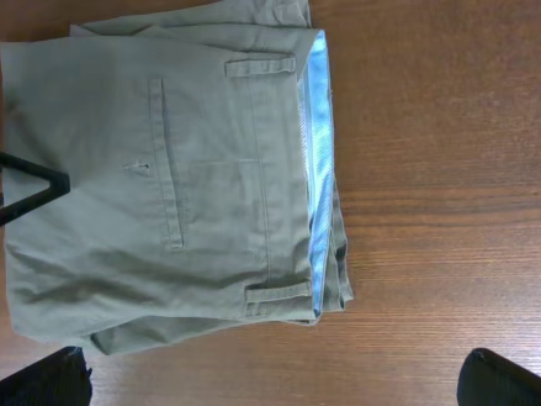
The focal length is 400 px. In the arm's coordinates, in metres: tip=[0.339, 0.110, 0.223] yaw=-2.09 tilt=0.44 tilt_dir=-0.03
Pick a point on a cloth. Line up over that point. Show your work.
Cloth: at (163, 258)
Spot straight below the gripper: (337, 254)
Offset right in the picture ≈ -0.143 m
Offset up in the picture ≈ -0.006 m
Picture right, in the arm's axes = (cos(yaw), sin(yaw)) = (cos(-2.09), sin(-2.09)) = (-0.496, -0.868)
Picture up, in the arm's axes = (-sin(yaw), cos(yaw)) = (0.868, -0.496)
Move = offset right * picture right + offset up * picture up = -0.143 * (-0.496, -0.868) + (-0.006) * (0.868, -0.496) = (0.066, 0.127) m
Target = tip + move = (0.339, 0.110) + (0.066, 0.127) = (0.405, 0.237) m
Distance to move = sqrt(0.066^2 + 0.127^2) = 0.143 m
Lined up already (within 0.02 m)? 0.143 >= 0.02, so no
